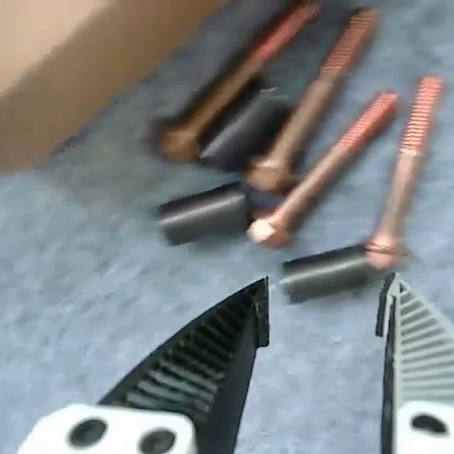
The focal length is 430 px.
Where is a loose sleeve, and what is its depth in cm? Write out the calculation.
Position in the image: (319, 272)
Edges: (281, 284), (369, 263)
Span in the image = sqrt((369 - 281)**2 + (284 - 263)**2) = 90 px
True span ~ 3.6 cm
Depth = focal length * true span / span in the image = 430 * 3.6 / 90 = 17.2 cm
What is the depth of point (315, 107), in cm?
16.1
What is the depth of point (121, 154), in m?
0.180
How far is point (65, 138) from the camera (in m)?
0.165
